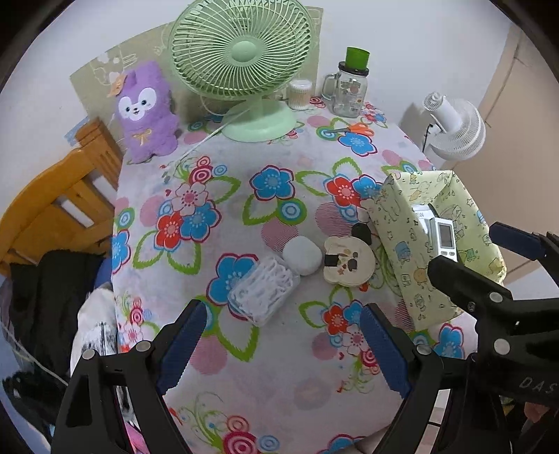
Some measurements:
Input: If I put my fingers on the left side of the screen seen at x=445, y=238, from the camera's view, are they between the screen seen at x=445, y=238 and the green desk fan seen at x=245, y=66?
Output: Yes.
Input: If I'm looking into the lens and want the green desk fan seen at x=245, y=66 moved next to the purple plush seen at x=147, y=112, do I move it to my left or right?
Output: Right.
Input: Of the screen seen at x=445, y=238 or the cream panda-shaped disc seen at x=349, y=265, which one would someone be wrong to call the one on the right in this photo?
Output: The cream panda-shaped disc.
